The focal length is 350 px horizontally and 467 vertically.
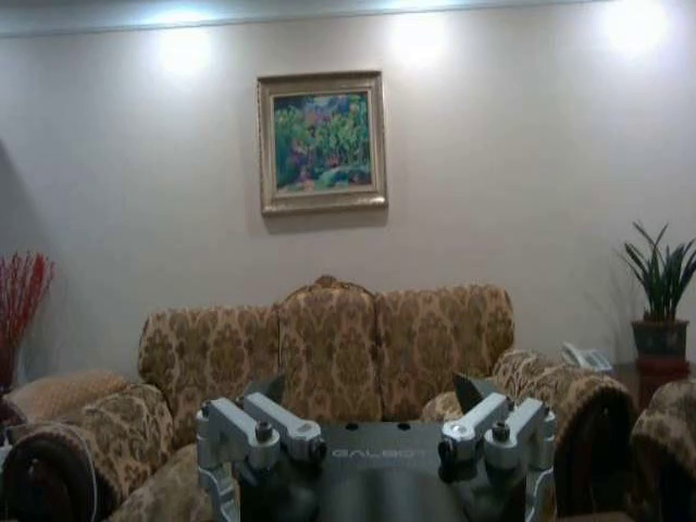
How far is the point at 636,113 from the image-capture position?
2.33m

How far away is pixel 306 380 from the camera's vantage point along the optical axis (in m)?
1.85

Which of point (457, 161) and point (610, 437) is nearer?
point (610, 437)

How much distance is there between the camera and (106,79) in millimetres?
2230

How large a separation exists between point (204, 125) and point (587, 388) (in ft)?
7.46

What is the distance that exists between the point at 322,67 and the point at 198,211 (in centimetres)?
104.9

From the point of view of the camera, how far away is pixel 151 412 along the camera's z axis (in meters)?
1.70

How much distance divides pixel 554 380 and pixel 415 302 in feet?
2.39

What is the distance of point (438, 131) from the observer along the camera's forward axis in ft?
7.51

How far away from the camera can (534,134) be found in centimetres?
230.6

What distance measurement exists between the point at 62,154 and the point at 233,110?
1.08m

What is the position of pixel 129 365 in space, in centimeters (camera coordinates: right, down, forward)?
(-134.9, 45.0, 215.0)

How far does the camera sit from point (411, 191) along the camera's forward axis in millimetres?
2272

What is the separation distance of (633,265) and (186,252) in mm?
2881

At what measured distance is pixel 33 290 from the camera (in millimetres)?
2083

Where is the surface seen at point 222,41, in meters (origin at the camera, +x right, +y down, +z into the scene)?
(-0.825, -1.093, 2.266)

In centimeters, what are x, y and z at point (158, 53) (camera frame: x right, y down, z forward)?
(-123.1, -102.9, 224.9)

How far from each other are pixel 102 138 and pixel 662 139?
3.64 m

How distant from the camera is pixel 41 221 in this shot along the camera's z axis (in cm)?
217.6

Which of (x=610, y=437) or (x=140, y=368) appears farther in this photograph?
(x=140, y=368)

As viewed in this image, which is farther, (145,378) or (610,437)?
(145,378)
